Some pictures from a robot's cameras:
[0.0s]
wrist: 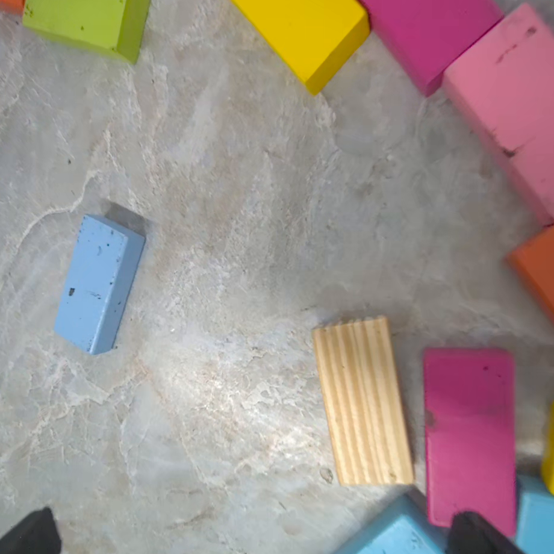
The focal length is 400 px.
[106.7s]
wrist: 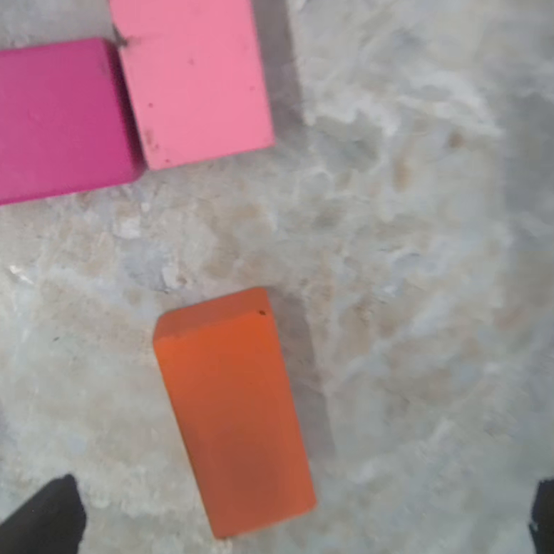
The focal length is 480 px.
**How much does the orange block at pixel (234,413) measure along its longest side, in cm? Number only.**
6.2

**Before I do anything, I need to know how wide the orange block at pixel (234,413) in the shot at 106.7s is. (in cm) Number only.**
3.0

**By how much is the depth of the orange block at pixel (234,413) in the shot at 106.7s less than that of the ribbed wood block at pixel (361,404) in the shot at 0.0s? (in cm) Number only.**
3.7

